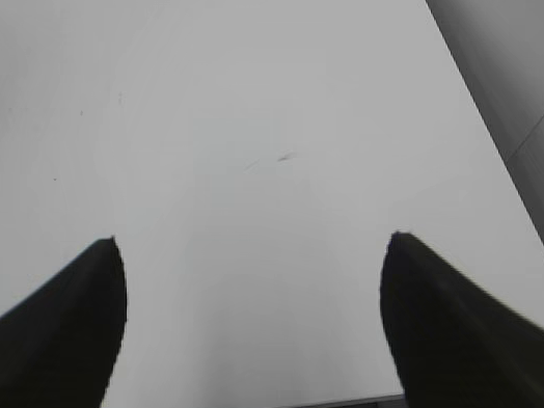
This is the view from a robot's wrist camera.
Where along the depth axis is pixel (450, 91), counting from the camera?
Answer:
~43.7 centimetres.
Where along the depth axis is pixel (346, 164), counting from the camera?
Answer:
~39.4 centimetres.
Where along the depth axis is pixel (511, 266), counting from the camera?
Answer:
~36.1 centimetres.
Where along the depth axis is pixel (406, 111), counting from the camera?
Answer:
~42.4 centimetres.
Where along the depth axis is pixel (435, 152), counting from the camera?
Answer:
~40.4 centimetres.
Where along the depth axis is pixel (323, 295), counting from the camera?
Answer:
~34.3 centimetres.
